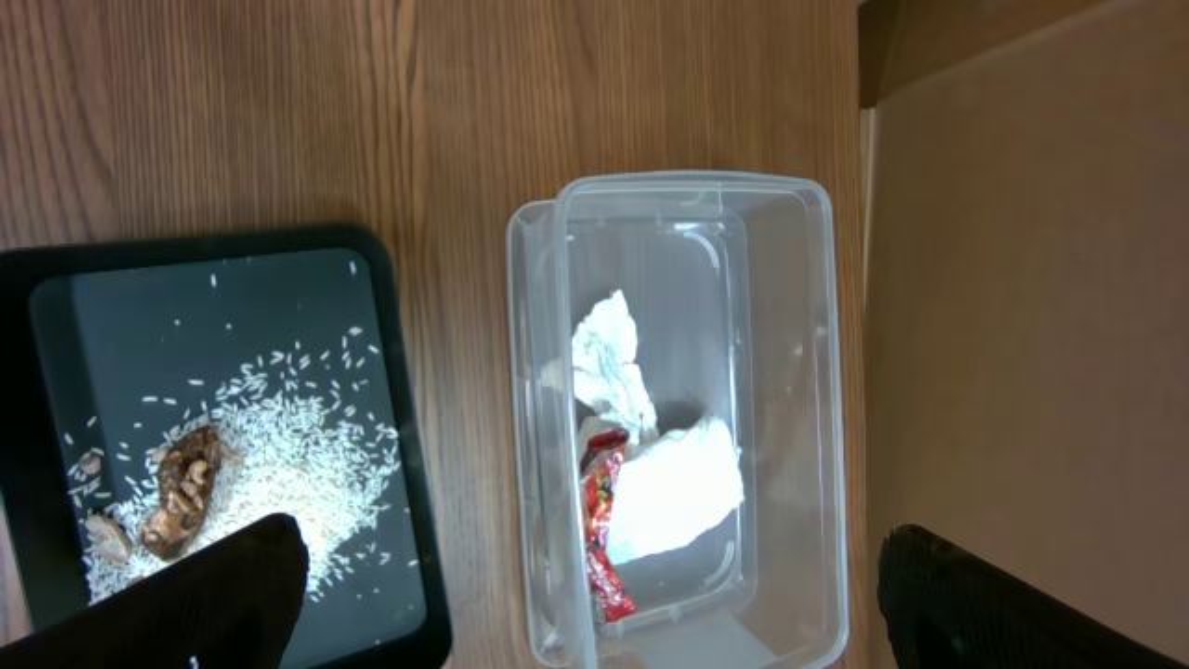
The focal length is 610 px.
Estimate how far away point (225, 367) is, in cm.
33.9
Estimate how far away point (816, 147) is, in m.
0.515
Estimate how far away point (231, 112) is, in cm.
33.9
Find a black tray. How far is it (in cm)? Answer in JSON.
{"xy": [64, 313], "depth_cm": 31.0}
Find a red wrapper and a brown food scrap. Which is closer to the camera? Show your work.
Red wrapper: at (608, 445), depth ≈ 37.9 cm
Brown food scrap: at (192, 458), depth ≈ 32.0 cm
Depths: 32.0 < 37.9
Answer: brown food scrap
